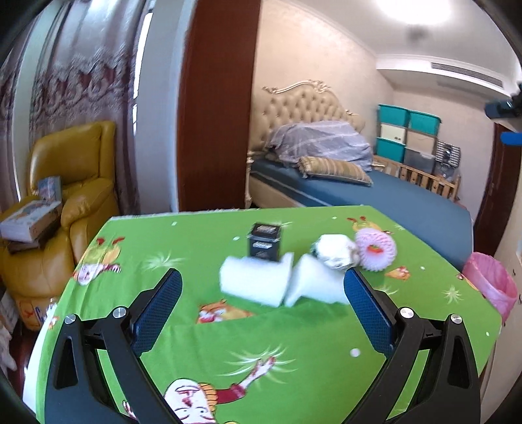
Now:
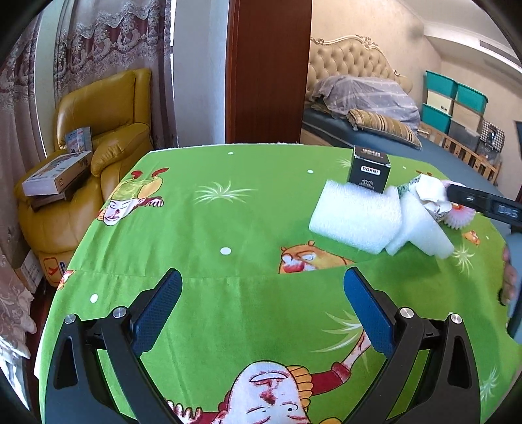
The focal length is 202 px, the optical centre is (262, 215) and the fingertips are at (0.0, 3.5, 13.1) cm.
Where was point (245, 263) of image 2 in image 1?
[174, 316]
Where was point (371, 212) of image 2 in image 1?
[261, 278]
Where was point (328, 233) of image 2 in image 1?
[235, 294]
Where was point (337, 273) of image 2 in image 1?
[239, 323]
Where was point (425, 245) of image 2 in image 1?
[323, 296]
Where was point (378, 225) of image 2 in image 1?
[270, 287]
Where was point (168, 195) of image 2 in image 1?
[124, 263]
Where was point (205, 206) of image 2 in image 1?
[150, 273]
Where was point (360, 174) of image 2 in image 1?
[254, 249]
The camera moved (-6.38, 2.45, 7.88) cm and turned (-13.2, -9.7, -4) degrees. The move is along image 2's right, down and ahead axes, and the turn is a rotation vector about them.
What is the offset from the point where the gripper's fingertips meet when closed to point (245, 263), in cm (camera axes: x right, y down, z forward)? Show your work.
Same point in image 1: (174, 316)
Lens distortion: too large to triangulate
Depth: about 17.9 cm
Right of the camera = (x - centre x) * depth / focal length = (245 - 262) * 17.9 / 202 = -1.5 cm
Down from the camera = (y - centre y) * depth / focal length = (263 - 215) * 17.9 / 202 = 4.3 cm
Offset = (right, down, depth) - fingertips = (-1.5, 4.3, 17.9) - (0.0, 3.5, 13.1) = (-1.5, 0.8, 4.8) cm
Between the fingers? no
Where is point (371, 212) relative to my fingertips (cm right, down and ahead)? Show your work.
Same point in image 1: (261, 278)
Lens distortion: too large to triangulate
Depth: about 16.6 cm
Right of the camera: about 10.0 cm
Down from the camera: about -0.3 cm
Offset = (right, down, depth) - fingertips = (10.0, -0.3, 16.6) - (0.0, 3.5, 13.1) = (10.0, -3.8, 3.5) cm
Between the fingers? no
